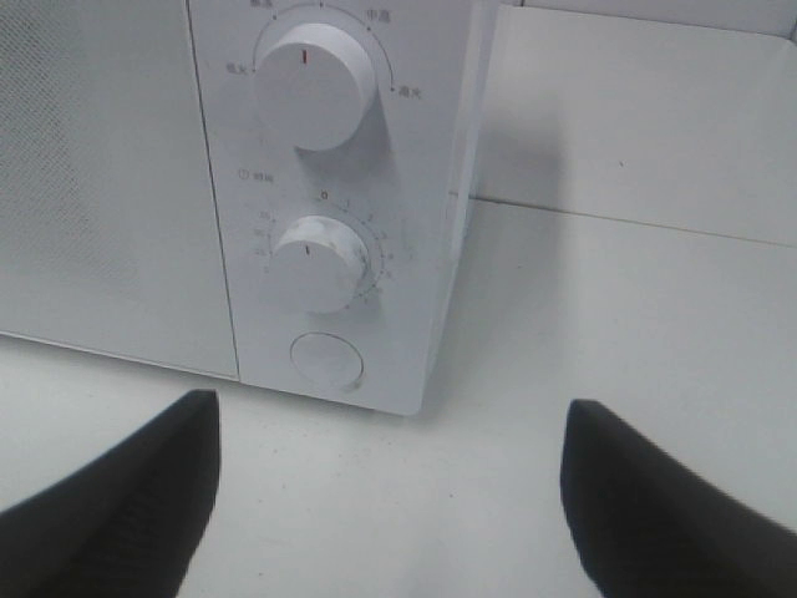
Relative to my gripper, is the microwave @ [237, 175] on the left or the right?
Looks like left.
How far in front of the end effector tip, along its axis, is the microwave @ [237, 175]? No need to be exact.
13 cm more.
